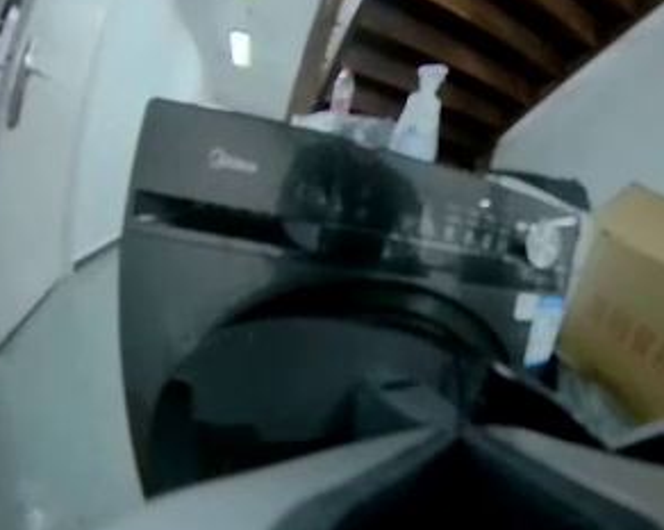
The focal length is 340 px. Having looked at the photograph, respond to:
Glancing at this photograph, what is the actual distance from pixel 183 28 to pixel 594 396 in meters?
4.340

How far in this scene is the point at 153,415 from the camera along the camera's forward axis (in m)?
0.369

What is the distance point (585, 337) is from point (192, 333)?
1024mm

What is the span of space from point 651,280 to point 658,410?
0.353 meters

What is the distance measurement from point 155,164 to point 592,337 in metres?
1.093

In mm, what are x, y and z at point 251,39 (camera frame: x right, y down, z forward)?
(-1076, -2554, 3730)

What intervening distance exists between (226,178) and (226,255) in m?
0.075

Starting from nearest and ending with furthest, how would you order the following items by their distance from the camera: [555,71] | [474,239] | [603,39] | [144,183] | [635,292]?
[144,183] < [474,239] < [635,292] < [603,39] < [555,71]

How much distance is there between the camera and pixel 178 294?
14.32 inches

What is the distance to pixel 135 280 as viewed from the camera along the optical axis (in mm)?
360

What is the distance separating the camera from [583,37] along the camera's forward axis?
1.256m

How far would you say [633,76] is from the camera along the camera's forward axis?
3.802 feet

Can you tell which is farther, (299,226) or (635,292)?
(635,292)

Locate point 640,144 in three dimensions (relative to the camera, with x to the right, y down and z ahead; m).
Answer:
(1.454, -0.622, 1.162)

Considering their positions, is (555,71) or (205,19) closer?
(555,71)

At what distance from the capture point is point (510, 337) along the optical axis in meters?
0.429

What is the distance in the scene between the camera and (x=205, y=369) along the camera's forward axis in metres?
0.354

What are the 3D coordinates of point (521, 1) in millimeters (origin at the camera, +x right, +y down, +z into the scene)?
(823, -1328, 1246)

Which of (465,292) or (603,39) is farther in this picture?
(603,39)

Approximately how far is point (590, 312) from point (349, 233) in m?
0.888

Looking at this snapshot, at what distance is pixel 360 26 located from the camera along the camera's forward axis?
1.506 metres

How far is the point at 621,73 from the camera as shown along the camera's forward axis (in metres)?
1.223

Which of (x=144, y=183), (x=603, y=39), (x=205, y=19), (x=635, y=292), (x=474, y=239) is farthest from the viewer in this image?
(x=205, y=19)
